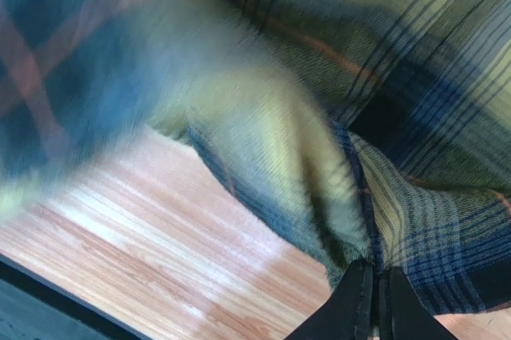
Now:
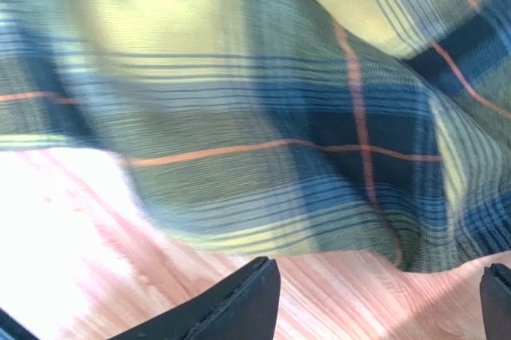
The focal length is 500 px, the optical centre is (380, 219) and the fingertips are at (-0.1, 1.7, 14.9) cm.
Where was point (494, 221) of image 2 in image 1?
[445, 273]
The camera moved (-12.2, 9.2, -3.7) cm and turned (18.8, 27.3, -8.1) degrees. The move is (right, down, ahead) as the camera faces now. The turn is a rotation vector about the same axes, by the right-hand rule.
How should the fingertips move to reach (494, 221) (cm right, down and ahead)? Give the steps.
Match in image 1: (445, 273)
Lens distortion: small
With the camera's turn undone = (445, 273) rotated by (-18.8, -27.3, 8.1) degrees = (168, 455)
Parallax in x = 168 - 494 = -326 px
Pixels from centre = 168 - 380 = -212 px
Depth = (focal length × move right - pixels from centre × move ahead) / parallax = (500 × (-12.2) - (-212) × (-3.7)) / (-326) = (-6100 - 784.4) / (-326) = -6884.4 / (-326) = 21.1 cm
Right of the camera = (x - centre x) × depth / focal length = (494 - 380) × 21.1 / 500 = 4.8 cm
Down from the camera = (y - centre y) × depth / focal length = (221 - 219) × 21.1 / 500 = 0.1 cm
Offset = (right, down, depth) - fingertips = (4.8, 0.1, 21.1) - (-0.1, 1.7, 14.9) = (4.9, -1.6, 6.2) cm
Is that point where the fingertips would close? no
